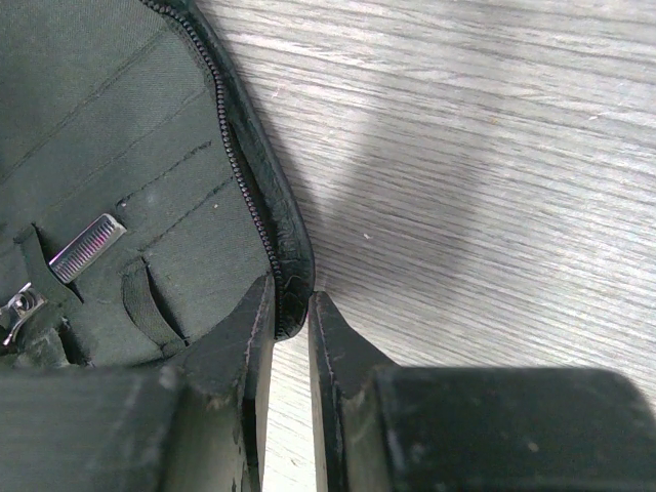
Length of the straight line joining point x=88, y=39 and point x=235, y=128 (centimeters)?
6 cm
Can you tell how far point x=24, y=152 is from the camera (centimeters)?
18 cm
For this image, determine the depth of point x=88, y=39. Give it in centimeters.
15 cm
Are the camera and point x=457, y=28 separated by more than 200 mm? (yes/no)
no
